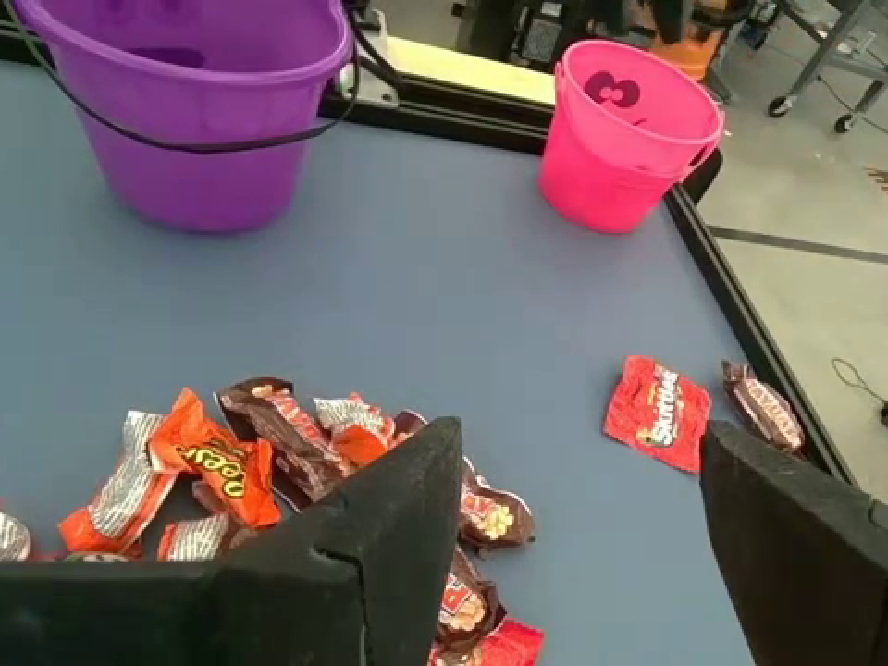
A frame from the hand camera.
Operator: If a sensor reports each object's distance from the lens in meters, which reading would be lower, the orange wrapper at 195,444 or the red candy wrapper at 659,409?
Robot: the orange wrapper
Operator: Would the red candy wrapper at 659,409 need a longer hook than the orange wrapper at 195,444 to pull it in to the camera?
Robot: yes
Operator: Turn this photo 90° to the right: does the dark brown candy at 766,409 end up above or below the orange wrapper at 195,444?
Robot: below
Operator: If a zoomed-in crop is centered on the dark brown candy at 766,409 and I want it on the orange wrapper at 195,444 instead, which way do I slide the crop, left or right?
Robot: left
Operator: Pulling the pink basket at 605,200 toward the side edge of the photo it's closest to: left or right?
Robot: right
